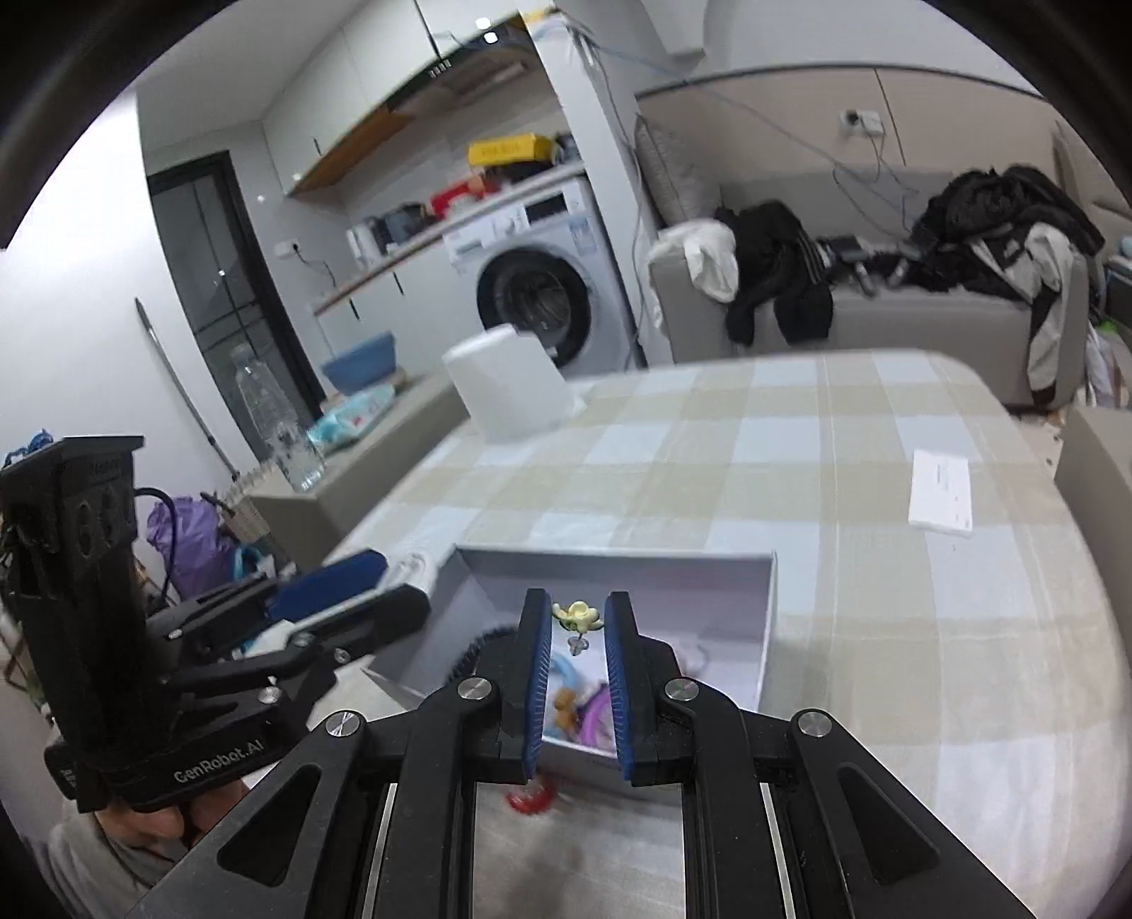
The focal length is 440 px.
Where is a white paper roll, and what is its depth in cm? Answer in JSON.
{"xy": [513, 390], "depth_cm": 49.4}
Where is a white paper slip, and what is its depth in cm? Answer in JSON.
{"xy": [941, 480], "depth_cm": 23.5}
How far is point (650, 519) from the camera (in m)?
0.319
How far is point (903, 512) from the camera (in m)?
0.231
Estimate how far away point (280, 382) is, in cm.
190.8
